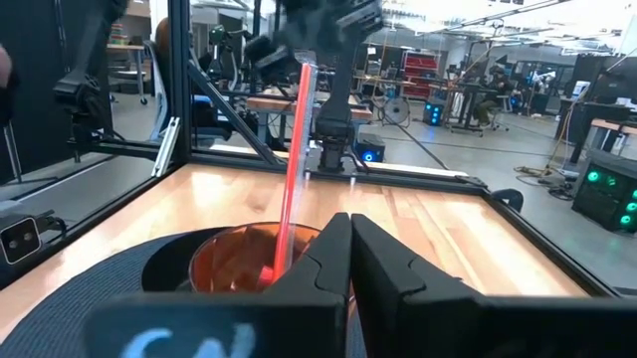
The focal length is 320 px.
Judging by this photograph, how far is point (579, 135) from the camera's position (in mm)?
3605

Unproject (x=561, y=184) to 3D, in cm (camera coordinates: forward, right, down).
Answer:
(341.7, 260.7, 6.4)

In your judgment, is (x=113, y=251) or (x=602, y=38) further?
(x=602, y=38)

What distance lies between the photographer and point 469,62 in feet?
15.290

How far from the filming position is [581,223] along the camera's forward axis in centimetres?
275.0

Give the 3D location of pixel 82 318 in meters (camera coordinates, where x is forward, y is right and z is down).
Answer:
(0.321, -0.233, 0.140)

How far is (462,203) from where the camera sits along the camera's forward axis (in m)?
0.756

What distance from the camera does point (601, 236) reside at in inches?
100.89

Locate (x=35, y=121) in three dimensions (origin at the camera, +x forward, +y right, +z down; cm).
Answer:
(221.7, -192.7, -38.9)

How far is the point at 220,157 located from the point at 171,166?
0.388ft

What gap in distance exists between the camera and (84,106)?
76.4 cm

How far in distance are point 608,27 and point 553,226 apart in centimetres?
356.6

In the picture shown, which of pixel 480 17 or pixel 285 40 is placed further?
pixel 480 17

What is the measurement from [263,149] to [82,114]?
17.32 inches

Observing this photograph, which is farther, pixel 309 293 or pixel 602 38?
pixel 602 38

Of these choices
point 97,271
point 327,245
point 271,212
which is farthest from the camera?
point 271,212

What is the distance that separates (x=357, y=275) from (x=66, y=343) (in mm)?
339

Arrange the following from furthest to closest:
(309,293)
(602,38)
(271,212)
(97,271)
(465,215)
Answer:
(602,38)
(465,215)
(271,212)
(97,271)
(309,293)

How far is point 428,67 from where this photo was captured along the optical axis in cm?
468.5

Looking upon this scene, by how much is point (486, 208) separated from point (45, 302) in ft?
2.591

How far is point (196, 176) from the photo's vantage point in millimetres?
726

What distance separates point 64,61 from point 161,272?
106.24 inches

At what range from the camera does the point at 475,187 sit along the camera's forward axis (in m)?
0.820
